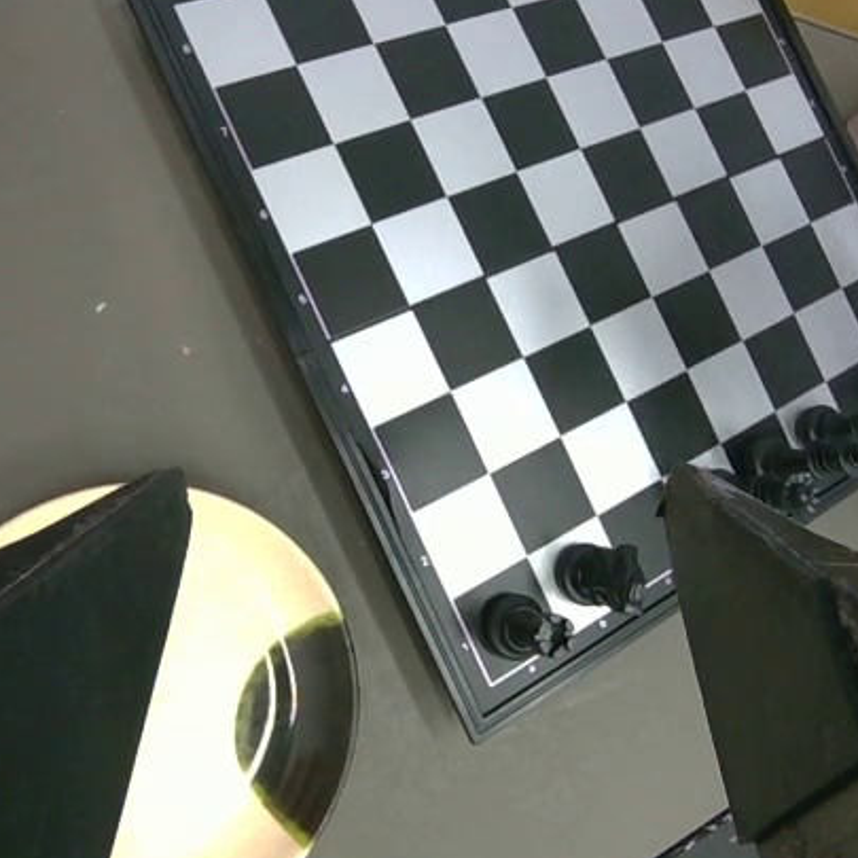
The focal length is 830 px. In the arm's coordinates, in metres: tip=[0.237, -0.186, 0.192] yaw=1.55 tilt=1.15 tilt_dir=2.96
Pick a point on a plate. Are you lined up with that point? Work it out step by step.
Plate: at (238, 698)
Where the gripper would land, going straight down: (273, 539)
Offset right in the image ~ -0.008 m
Offset up in the image ~ -0.055 m
Image right, in the arm's axes = (cos(yaw), sin(yaw)) = (cos(1.55), sin(1.55)) = (0.021, 1.000)
Image up, in the arm's axes = (-sin(yaw), cos(yaw)) = (-1.000, 0.021)
Move = offset right * image right + offset up * image up = -0.008 * (0.021, 1.000) + (-0.055) * (-1.000, 0.021) = (0.055, -0.009) m
Target = tip + move = (0.237, -0.186) + (0.055, -0.009) = (0.292, -0.195) m
Length of the move = sqrt(0.055**2 + (-0.009)**2) = 0.056 m
Lined up (within 0.02 m)? 0.056 >= 0.02, so no
